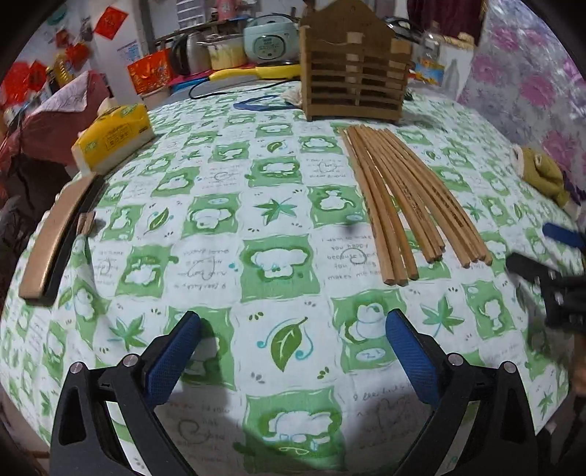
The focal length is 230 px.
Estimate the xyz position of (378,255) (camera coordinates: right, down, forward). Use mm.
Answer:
(54, 4, 139)

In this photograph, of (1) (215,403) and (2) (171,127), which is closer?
(1) (215,403)

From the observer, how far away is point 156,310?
0.114 metres

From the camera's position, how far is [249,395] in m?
0.088

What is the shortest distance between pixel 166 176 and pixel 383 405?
259mm

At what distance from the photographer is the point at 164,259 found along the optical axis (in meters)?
0.137

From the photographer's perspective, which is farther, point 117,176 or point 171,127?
point 171,127

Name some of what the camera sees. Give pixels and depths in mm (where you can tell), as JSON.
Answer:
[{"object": "brown slatted wooden utensil holder", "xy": [353, 70], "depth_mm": 214}, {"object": "flat brown case", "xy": [55, 238]}, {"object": "yellow tissue pack", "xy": [114, 137]}]

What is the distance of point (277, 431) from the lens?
0.077m

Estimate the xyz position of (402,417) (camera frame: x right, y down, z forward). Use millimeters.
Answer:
(52, 81, 77)

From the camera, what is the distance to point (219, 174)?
19.3cm

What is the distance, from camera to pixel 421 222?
151 mm

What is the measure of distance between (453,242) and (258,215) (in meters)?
0.151

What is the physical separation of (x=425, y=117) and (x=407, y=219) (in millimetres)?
303

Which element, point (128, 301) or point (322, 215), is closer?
point (128, 301)

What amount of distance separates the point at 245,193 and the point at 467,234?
7.43 inches

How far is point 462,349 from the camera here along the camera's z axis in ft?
0.312

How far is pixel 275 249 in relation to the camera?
0.141 metres
